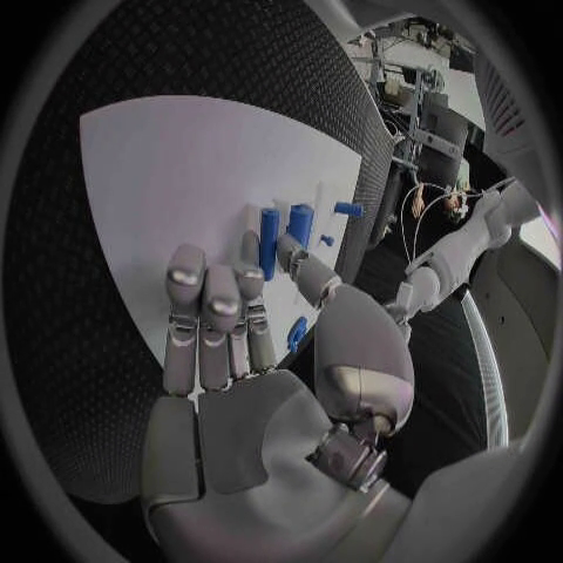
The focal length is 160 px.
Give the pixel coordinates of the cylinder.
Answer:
(270,235)

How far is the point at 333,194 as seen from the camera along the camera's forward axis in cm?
23.9

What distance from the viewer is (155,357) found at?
0.395 feet

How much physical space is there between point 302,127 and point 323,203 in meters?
0.105

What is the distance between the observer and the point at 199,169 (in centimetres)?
9.3

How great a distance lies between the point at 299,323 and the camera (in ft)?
1.119

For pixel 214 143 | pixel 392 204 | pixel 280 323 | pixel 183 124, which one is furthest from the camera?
pixel 392 204

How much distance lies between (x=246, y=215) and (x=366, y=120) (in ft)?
1.047

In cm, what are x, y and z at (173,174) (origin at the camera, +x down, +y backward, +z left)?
(-5.6, -8.1, 6.8)

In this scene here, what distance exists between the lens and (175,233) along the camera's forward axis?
9.8 cm

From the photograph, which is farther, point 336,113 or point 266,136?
point 336,113

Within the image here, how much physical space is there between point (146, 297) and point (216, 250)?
2.63 inches

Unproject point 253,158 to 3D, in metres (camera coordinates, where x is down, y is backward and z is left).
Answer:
(-0.084, -0.120, 0.020)

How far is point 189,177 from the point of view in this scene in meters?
0.090

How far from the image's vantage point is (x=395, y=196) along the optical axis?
118.9 centimetres

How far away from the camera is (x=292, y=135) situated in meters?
0.135

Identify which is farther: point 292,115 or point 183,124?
point 292,115

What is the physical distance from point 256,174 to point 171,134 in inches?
2.98
